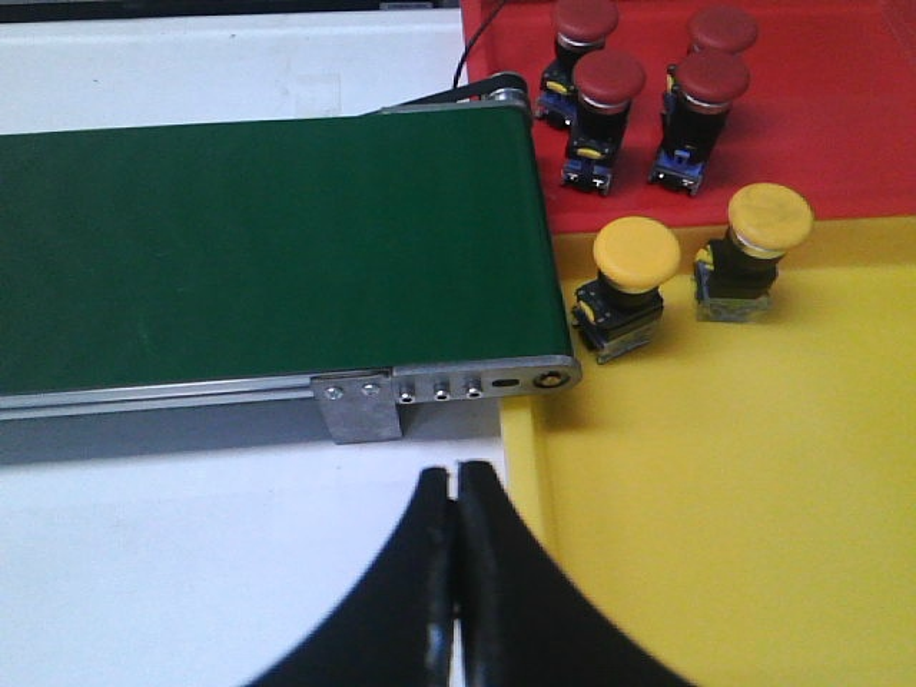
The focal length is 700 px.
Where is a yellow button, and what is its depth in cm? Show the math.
Position in the image: (637, 251)
Edges: (600, 271), (673, 235)
Size in the image = √((673 - 600)² + (271 - 235)²) = 81 px
Physical size ≈ 3.7 cm
Distance = focal length × physical size / size in the image = 700 × 3.7 / 81 = 32.0 cm
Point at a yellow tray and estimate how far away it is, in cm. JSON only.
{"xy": [720, 483], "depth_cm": 33.4}
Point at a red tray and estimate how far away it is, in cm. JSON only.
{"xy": [822, 122], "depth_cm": 45.8}
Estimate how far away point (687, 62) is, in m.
0.377
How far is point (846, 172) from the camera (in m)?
0.435
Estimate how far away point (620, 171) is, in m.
0.440
